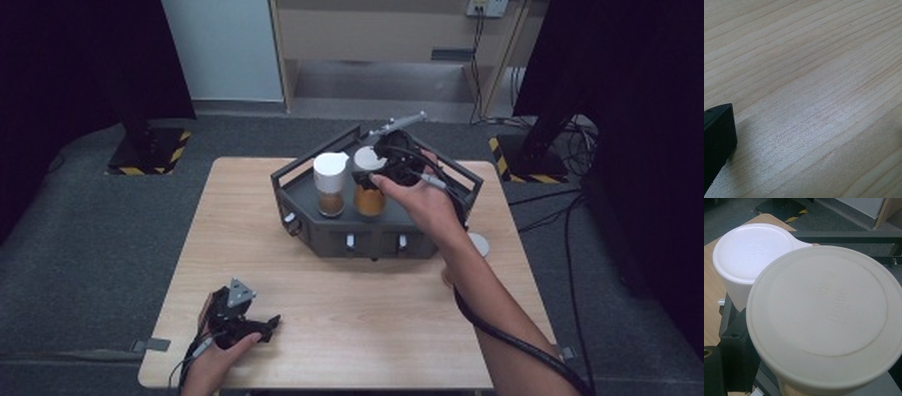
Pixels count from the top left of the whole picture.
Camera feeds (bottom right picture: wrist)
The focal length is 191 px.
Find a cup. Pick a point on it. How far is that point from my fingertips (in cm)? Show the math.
Where the fingertips would meet: pixel (816, 317), depth ≈ 11.2 cm
Cup: pixel (828, 318), depth ≈ 6.9 cm
Ahead = object depth - fingertip depth = 6.9 - 11.2 = -4.3 cm
Right of the fingertips ≈ 0.1 cm
Down from the fingertips ≈ -0.3 cm
Straight-line distance = √(ahead² + right² + down²) = √((-4.3)² + 0.1² + (-0.3)²) = 4.3 cm
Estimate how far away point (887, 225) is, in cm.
152.3
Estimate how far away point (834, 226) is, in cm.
152.3
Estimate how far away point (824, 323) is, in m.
0.067
